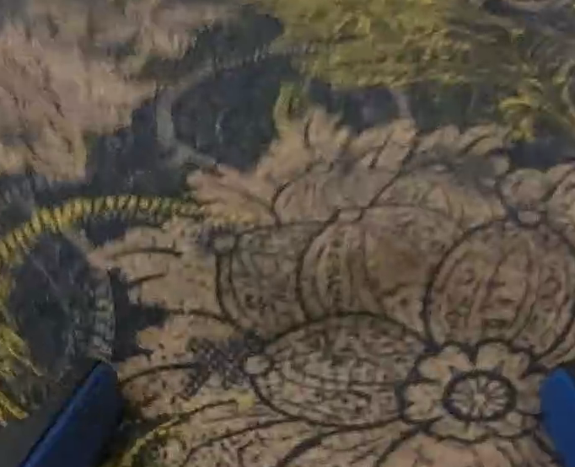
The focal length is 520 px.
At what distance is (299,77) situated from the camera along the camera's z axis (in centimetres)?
16.6

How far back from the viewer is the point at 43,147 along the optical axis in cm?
14.6

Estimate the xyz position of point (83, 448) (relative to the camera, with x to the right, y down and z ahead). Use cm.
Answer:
(-4.1, 4.2, 8.9)

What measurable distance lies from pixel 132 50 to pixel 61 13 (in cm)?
6.4

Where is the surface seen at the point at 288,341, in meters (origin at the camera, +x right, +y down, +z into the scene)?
(0.000, 0.024, 0.114)

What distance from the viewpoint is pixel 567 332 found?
0.351ft

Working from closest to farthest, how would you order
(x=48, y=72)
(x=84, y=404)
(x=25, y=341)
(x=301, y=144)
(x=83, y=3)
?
(x=84, y=404) → (x=25, y=341) → (x=301, y=144) → (x=48, y=72) → (x=83, y=3)

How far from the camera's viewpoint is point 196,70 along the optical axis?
0.563 ft

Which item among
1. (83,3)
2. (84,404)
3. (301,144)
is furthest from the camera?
(83,3)

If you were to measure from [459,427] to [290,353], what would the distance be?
41 mm

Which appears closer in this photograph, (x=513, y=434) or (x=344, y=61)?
(x=513, y=434)

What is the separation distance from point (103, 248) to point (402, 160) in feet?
0.27

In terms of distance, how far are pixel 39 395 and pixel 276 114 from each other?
104 mm

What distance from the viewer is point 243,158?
0.474 feet

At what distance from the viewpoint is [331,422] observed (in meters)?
0.10

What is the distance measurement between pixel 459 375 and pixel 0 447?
0.09 meters

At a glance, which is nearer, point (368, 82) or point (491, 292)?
point (491, 292)

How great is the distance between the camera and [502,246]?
120mm

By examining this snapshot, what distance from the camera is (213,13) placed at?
19.6cm

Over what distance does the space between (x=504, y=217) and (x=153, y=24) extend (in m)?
0.15

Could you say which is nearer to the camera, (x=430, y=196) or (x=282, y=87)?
(x=430, y=196)

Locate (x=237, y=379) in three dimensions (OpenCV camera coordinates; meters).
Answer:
(-0.011, 0.032, 0.110)

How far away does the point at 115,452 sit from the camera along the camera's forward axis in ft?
0.33
